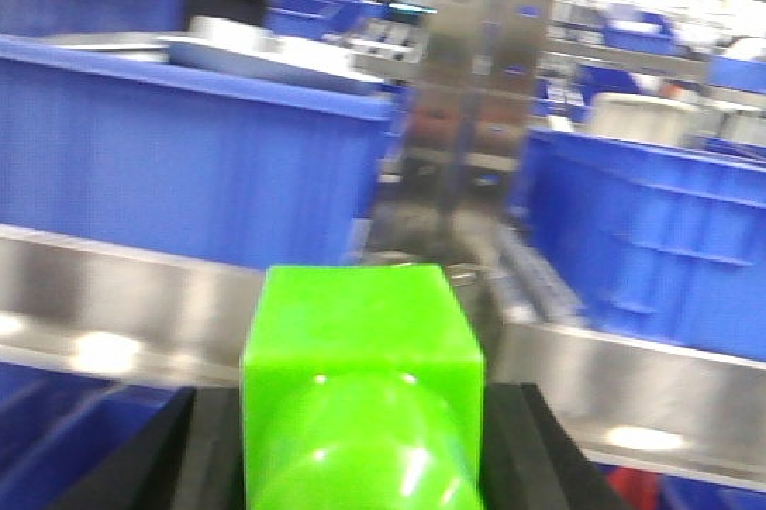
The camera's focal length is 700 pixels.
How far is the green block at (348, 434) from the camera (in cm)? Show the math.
Physical size: about 3.3 cm
Edges: (243, 436), (482, 432)
Size in pixels = sqrt((482 - 243)^2 + (436 - 432)^2) = 239 px
Depth = focal length * physical size / size in pixels = 700 * 3.3 / 239 = 9.7 cm
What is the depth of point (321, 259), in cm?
55.0
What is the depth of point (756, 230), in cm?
55.4
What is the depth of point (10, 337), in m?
0.553
